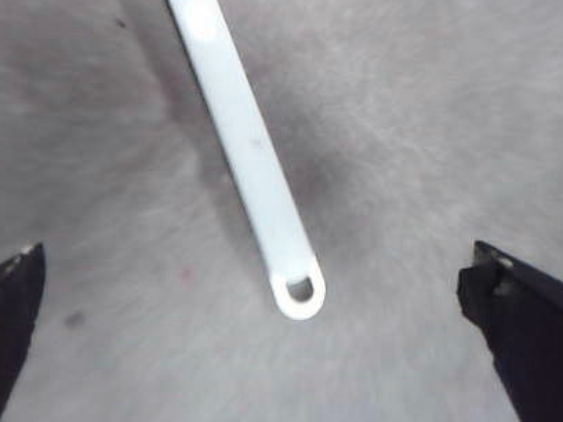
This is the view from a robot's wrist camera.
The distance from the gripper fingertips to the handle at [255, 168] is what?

12.0 cm

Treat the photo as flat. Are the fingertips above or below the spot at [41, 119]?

below

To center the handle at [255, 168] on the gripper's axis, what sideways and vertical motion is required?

left 0.2 cm; down 2.5 cm

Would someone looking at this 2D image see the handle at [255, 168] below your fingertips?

no

